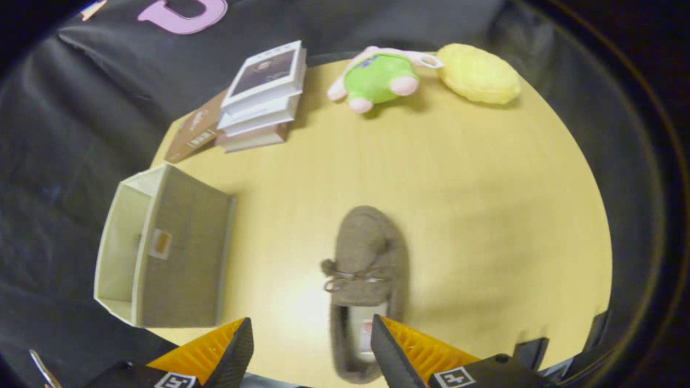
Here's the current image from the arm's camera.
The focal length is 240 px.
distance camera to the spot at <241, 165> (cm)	46.8
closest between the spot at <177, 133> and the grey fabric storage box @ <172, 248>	grey fabric storage box @ <172, 248>
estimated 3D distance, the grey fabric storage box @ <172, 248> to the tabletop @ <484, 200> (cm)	44.4
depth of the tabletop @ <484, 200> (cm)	29.9
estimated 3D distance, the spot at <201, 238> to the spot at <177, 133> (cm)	49.2
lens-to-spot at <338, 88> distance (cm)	44.5
